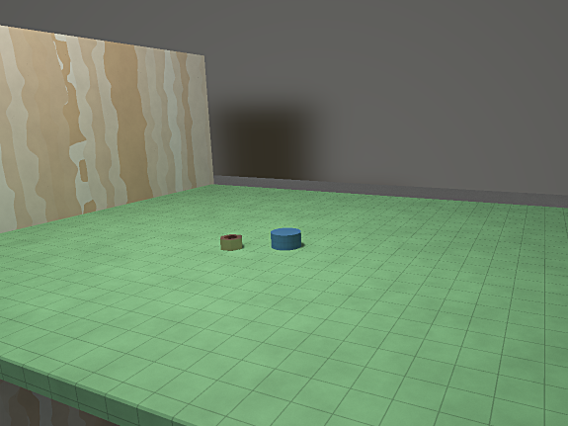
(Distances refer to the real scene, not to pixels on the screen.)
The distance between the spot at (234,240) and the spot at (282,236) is 3.4 inches.
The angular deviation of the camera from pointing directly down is 78 deg.
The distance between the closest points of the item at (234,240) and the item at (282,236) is 2.1 inches.
